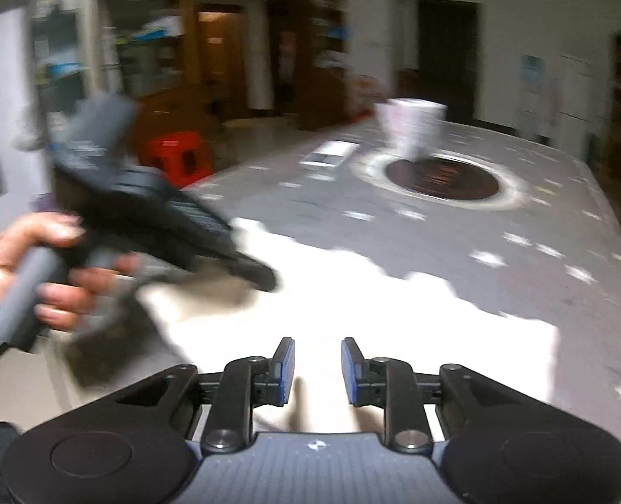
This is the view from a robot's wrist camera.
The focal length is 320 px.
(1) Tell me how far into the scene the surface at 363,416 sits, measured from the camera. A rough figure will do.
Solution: 177 millimeters from the camera.
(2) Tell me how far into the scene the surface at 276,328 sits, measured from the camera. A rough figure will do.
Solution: 245 millimeters from the camera.
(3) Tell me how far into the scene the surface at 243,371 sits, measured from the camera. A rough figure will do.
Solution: 87 millimeters from the camera.
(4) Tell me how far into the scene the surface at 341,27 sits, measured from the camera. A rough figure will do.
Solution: 3521 millimeters from the camera.
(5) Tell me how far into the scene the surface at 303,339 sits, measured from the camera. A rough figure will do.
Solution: 235 millimeters from the camera.
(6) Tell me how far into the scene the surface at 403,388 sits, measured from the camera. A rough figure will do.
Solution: 76 millimeters from the camera.
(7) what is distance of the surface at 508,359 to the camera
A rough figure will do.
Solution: That's 198 millimeters.
